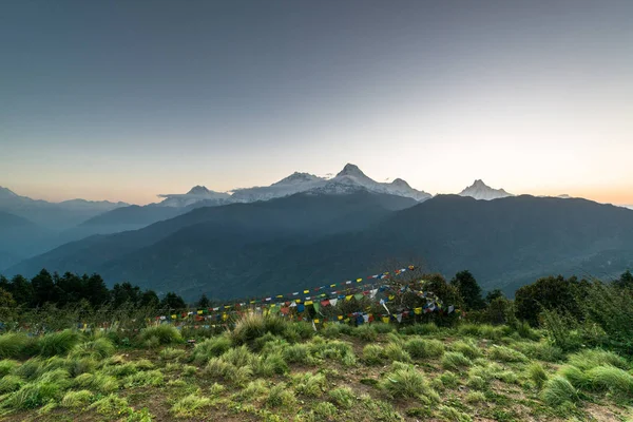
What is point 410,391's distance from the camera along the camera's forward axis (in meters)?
4.72

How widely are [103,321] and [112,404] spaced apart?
25.4ft

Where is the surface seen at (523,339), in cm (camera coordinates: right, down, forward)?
(719, 445, 888)

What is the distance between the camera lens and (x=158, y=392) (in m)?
4.72

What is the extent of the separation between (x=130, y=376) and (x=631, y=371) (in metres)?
10.3

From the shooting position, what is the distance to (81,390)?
4.48m

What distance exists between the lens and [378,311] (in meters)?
12.2

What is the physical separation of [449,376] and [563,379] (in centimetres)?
197

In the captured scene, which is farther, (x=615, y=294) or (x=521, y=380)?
(x=615, y=294)

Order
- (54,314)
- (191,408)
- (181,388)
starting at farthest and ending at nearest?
1. (54,314)
2. (181,388)
3. (191,408)

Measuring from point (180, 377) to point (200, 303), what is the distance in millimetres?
56264

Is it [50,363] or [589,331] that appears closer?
[50,363]

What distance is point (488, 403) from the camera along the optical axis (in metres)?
4.58

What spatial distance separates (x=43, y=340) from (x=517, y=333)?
48.5 ft

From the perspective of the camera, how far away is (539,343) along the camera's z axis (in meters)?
7.99

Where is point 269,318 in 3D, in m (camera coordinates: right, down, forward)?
(-1.57, 3.57, 8.54)

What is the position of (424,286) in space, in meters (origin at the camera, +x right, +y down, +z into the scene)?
(5.37, 3.74, 12.70)

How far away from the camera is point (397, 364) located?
19.4 ft

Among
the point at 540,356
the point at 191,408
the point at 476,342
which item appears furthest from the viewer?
the point at 476,342

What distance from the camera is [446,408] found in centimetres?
427

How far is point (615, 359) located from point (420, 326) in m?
5.07

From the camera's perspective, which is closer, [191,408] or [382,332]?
[191,408]

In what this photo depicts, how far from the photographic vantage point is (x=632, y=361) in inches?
229
